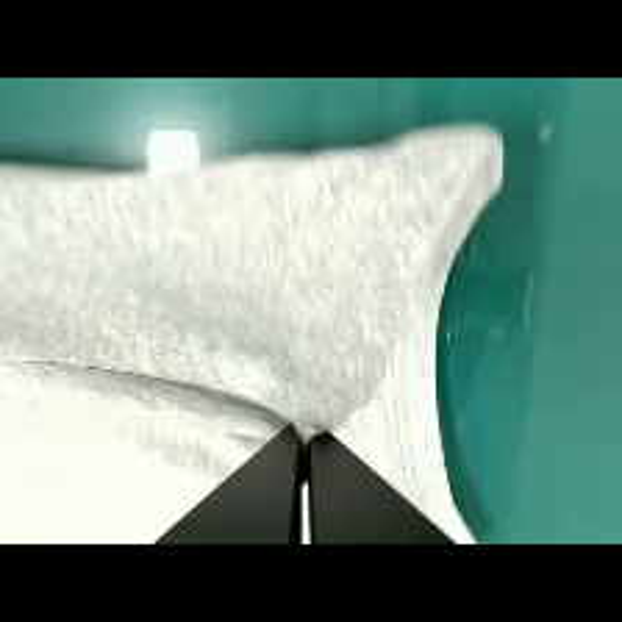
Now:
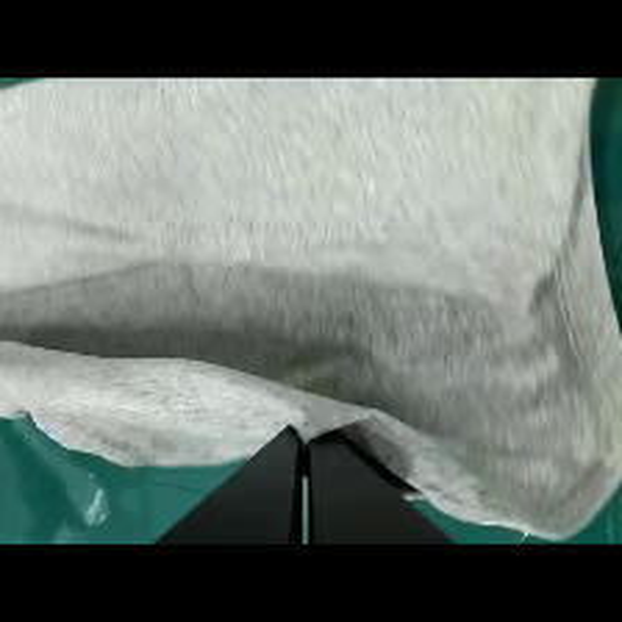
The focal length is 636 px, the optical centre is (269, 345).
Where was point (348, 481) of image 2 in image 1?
on the gripper
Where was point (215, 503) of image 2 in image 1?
on the gripper
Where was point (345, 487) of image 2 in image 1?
on the gripper
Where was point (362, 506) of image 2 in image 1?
on the gripper
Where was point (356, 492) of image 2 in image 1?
on the gripper
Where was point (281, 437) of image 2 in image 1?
on the gripper
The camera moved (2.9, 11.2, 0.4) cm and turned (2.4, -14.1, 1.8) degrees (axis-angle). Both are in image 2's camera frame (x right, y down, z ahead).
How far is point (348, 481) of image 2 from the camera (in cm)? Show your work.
Match in image 1: it moves with the camera, so can't triangulate
Depth ≈ 13.2 cm
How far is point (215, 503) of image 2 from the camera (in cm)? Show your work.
Match in image 1: it moves with the camera, so can't triangulate
Depth ≈ 11.7 cm
